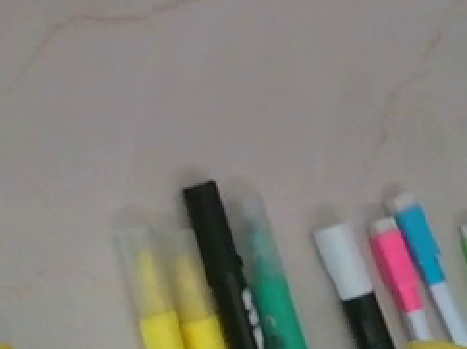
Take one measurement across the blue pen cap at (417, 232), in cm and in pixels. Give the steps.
Physical size ≈ 4.1 cm
Edges: (401, 196), (439, 282)
Size in pixels = √((439 − 401)² + (282 − 196)²) = 94 px
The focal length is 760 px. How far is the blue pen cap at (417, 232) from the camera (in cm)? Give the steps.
Distance from the camera = focal length × physical size / size in pixels = 760 × 4.1 / 94 = 33.1 cm
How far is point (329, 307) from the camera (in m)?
0.33
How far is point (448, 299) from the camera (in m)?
0.33
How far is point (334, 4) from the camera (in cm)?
37.2
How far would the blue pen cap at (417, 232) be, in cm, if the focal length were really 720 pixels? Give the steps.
Distance from the camera = focal length × physical size / size in pixels = 720 × 4.1 / 94 = 31.4 cm
